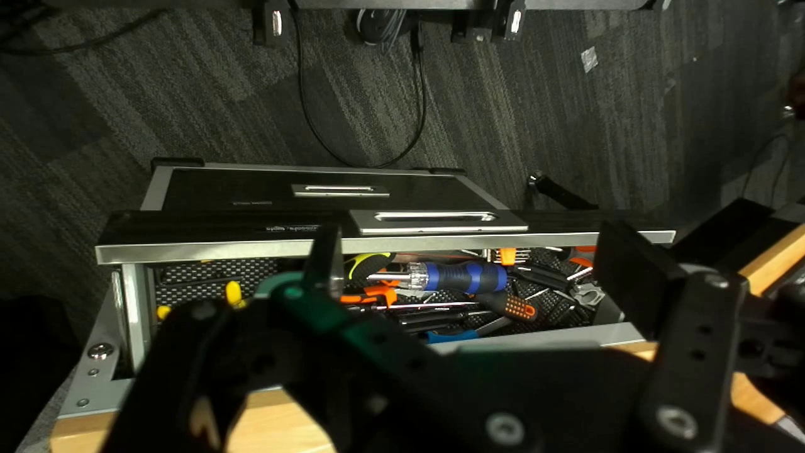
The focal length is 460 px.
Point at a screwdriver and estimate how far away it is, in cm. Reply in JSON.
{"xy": [473, 277], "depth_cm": 77.8}
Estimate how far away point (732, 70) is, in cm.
204.4
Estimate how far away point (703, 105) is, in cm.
205.4
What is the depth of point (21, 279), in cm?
131.8
